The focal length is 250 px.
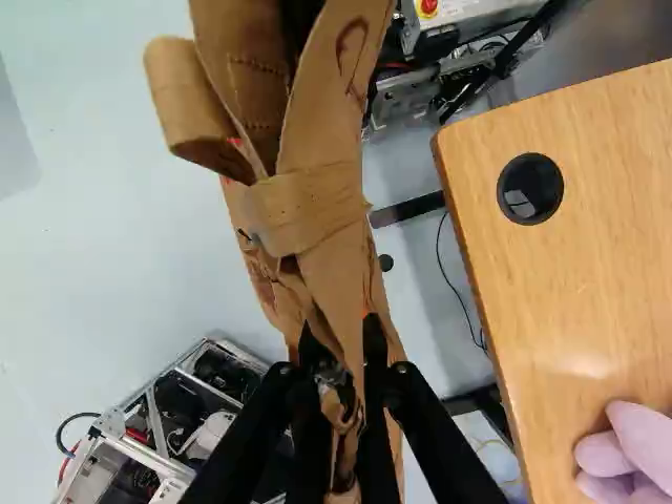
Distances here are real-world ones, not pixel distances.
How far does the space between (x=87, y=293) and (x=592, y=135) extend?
59.85 inches

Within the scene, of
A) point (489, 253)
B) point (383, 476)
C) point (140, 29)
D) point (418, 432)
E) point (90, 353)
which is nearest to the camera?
point (383, 476)

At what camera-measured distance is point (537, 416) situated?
0.367m

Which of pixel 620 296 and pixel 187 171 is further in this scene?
pixel 187 171

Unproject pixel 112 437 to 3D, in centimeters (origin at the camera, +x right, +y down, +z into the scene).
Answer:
(-44.3, 33.5, 46.5)

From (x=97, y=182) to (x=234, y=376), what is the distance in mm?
896

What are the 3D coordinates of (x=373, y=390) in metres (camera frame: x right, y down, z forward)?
(0.013, 0.059, 0.115)

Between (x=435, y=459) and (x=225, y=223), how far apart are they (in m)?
1.037

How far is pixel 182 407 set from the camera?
667 mm

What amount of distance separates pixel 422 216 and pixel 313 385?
996 millimetres

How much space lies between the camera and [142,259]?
970mm

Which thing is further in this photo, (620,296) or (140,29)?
(140,29)

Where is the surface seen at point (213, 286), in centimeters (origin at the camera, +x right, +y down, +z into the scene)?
(-52.0, 9.5, 99.8)

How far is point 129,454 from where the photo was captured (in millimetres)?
460

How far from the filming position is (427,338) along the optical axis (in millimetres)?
1087

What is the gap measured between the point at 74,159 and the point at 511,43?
1.443 meters

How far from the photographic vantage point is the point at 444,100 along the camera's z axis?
0.835m

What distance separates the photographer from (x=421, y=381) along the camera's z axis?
117mm

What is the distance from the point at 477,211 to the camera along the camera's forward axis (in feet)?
1.078

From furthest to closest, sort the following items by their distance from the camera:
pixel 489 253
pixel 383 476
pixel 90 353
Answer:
pixel 90 353 → pixel 489 253 → pixel 383 476

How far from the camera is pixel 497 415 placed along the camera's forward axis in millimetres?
966

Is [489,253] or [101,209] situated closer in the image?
[489,253]

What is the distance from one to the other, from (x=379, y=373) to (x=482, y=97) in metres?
1.211
